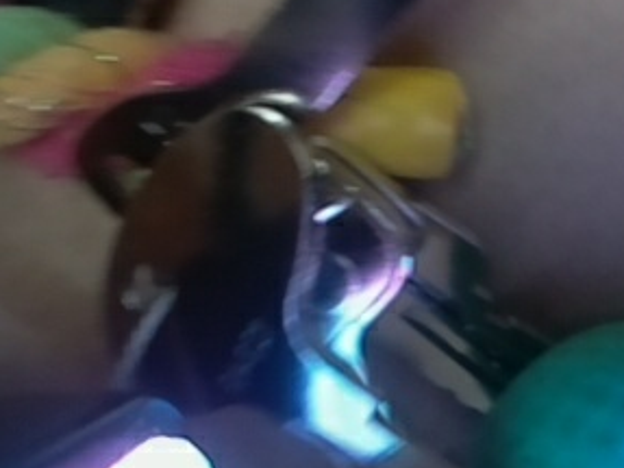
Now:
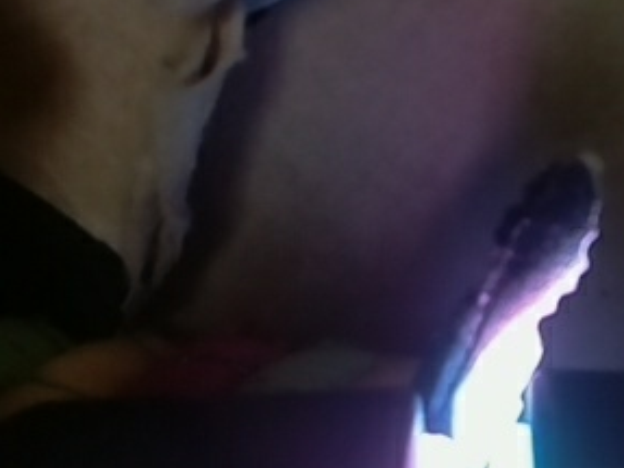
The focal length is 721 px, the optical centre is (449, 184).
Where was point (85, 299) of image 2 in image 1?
out of view
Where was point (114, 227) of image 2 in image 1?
out of view
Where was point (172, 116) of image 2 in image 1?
out of view
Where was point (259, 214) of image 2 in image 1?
out of view
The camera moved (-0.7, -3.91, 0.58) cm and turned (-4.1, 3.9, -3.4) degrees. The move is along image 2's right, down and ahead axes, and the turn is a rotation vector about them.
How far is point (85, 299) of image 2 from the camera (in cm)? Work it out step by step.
In image 1: out of view, so can't triangulate
Depth ≈ 6.6 cm
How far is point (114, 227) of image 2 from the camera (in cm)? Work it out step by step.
In image 1: out of view, so can't triangulate
Depth ≈ 6.4 cm
